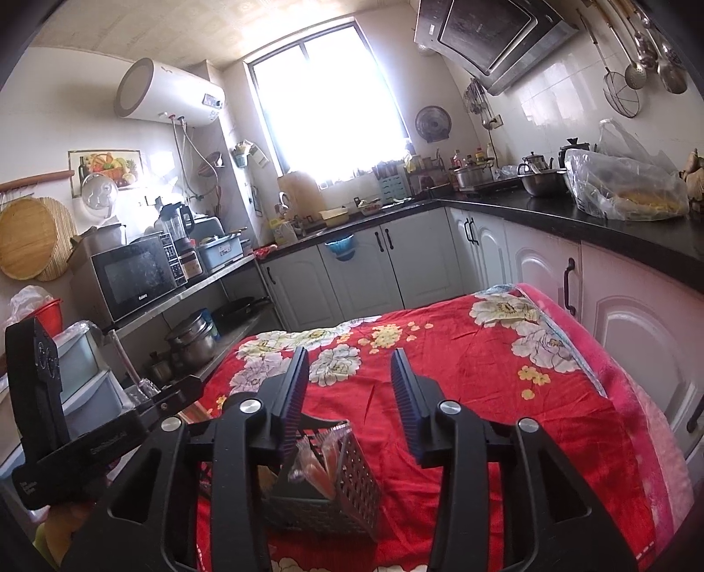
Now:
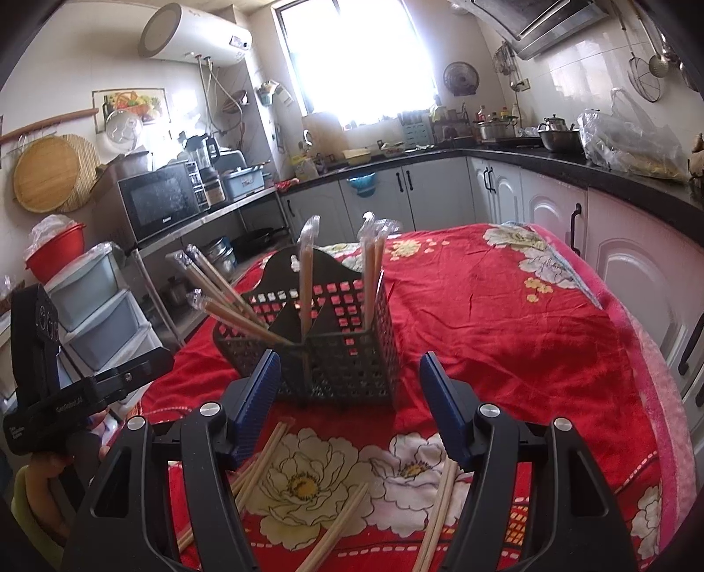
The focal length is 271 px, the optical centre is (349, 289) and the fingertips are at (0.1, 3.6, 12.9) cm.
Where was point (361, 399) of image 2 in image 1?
[341, 527]
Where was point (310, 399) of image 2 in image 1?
[289, 529]
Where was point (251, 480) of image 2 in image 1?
out of view
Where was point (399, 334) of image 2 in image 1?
[379, 456]
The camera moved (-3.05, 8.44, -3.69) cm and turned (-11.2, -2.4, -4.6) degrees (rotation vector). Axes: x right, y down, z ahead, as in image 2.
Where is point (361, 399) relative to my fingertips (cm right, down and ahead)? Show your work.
Same point in image 1: (341, 527)
Lens distortion: too large to triangulate
Depth ~ 26.1 cm
Right of the camera ~ 1.2 cm
Down from the camera ~ 11.3 cm
From the fingertips = (right, down, depth) - fingertips = (1.2, 11.3, 26.1) - (0.1, 3.6, 12.9) = (1.1, 7.7, 13.2) cm
Between the fingers? no
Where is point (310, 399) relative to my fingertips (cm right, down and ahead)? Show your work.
Same point in image 1: (289, 529)
Lens distortion: too large to triangulate
Depth ~ 28.2 cm
Right of the camera ~ -4.3 cm
Down from the camera ~ 12.3 cm
From the fingertips = (right, down, depth) - fingertips = (-4.3, 12.3, 28.2) - (0.1, 3.6, 12.9) = (-4.4, 8.7, 15.3) cm
Between the fingers? no
